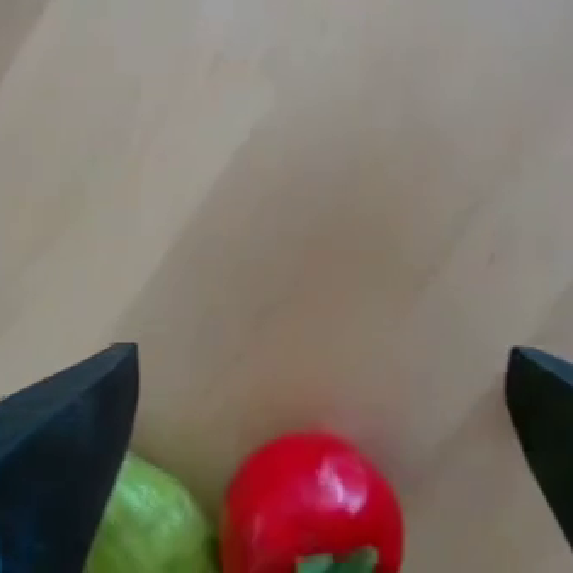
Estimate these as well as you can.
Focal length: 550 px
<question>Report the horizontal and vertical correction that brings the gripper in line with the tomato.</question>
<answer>Correction is 0.009 m to the right and 0.085 m down.</answer>
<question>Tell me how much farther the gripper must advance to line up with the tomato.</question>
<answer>Approximately 0.055 m.</answer>
